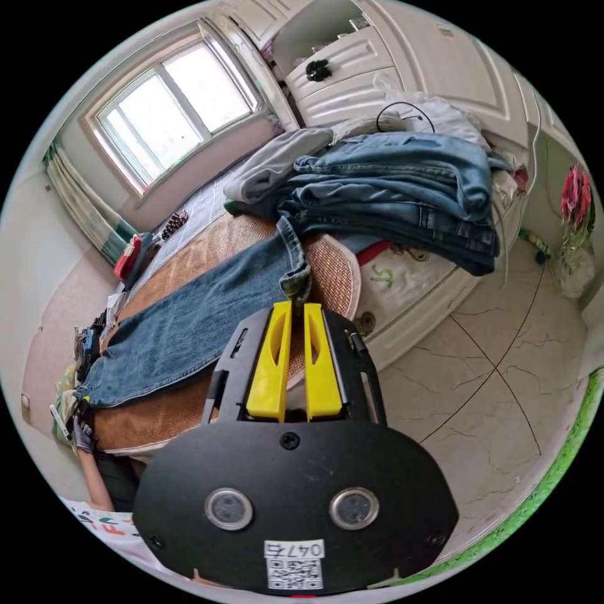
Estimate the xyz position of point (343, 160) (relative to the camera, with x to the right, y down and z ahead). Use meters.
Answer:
(0.093, -0.356, 0.337)

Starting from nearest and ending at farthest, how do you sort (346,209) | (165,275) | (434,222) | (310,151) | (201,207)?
(434,222) < (346,209) < (310,151) < (165,275) < (201,207)

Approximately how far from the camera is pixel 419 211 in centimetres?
25.0

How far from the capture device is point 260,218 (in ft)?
1.777

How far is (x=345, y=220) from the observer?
13.72 inches

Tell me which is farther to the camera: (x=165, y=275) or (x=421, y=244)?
(x=165, y=275)

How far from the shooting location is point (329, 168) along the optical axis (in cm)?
36.6

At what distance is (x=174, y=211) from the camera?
6.716 ft

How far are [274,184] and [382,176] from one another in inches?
13.22

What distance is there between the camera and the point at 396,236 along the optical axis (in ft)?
0.988

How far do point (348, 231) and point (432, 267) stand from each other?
185mm

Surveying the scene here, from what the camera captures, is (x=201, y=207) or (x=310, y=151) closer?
(x=310, y=151)

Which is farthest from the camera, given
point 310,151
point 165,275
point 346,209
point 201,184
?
point 201,184

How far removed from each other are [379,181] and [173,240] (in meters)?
1.358

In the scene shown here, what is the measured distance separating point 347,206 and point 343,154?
0.615 ft

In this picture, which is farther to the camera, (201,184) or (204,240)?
(201,184)

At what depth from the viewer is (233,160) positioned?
2011 mm

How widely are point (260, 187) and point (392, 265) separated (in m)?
0.457

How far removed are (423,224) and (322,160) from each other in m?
0.330

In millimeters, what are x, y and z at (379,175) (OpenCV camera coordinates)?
(159, -283, 297)

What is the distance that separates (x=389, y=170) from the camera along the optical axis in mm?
280

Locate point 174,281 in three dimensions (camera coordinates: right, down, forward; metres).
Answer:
(-0.514, -0.103, 0.582)

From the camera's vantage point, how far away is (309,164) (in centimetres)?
43.1
